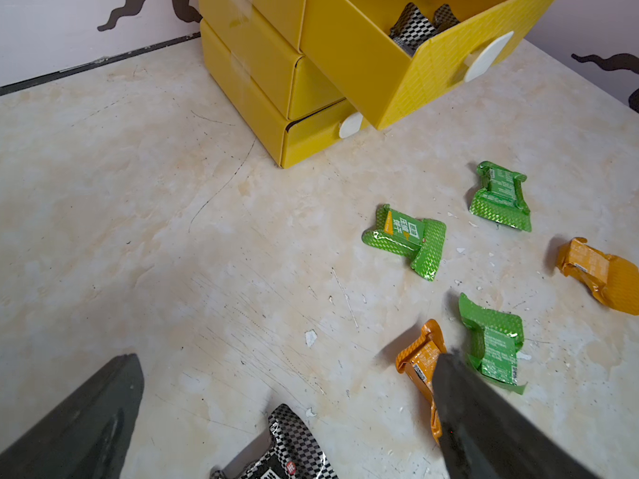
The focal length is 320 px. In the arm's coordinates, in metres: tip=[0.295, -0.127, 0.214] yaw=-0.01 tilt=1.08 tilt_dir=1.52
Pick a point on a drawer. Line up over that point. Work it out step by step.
Drawer: pixel (290, 79)
Going straight down, the gripper lands at: (261, 408)
Error right in the picture ≈ 0.015 m
Error up in the picture ≈ 0.226 m
Picture right, in the arm's axes = (cos(yaw), sin(yaw)) = (cos(-0.01), sin(-0.01)) = (1.000, -0.010)
Picture up, in the arm's axes = (-sin(yaw), cos(yaw)) = (0.010, 1.000)
Move = error right × picture right + error up × picture up = 0.015 × (1.000, -0.010) + 0.226 × (0.010, 1.000) = (0.017, 0.226) m
Target = tip + move = (0.295, -0.127) + (0.017, 0.226) = (0.312, 0.099) m
Distance to move = √(0.017² + 0.226²) = 0.227 m
Lined up already (within 0.02 m)? 0.227 ≥ 0.02, so no
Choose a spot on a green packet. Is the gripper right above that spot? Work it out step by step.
Green packet: pixel (409, 236)
Going straight down, the gripper lands at: (261, 408)
Error right in the picture ≈ 0.153 m
Error up in the picture ≈ 0.145 m
Picture right, in the arm's axes = (cos(yaw), sin(yaw)) = (cos(-0.01), sin(-0.01)) = (1.000, -0.010)
Picture up, in the arm's axes = (-sin(yaw), cos(yaw)) = (0.010, 1.000)
Move = error right × picture right + error up × picture up = 0.153 × (1.000, -0.010) + 0.145 × (0.010, 1.000) = (0.154, 0.143) m
Target = tip + move = (0.295, -0.127) + (0.154, 0.143) = (0.449, 0.016) m
Distance to move = √(0.154² + 0.143²) = 0.210 m
Lined up (within 0.02 m)? 0.210 ≥ 0.02, so no
